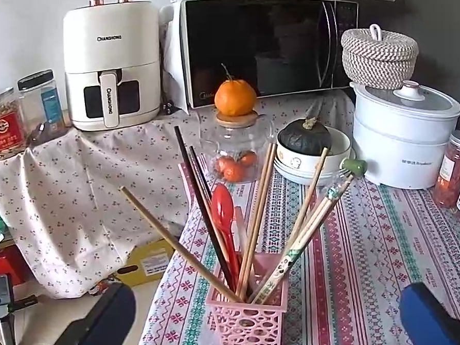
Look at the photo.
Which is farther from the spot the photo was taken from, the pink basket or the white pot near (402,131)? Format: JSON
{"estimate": "white pot"}
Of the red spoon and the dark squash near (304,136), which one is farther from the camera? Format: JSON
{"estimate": "dark squash"}
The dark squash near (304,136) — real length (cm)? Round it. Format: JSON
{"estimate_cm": 10}
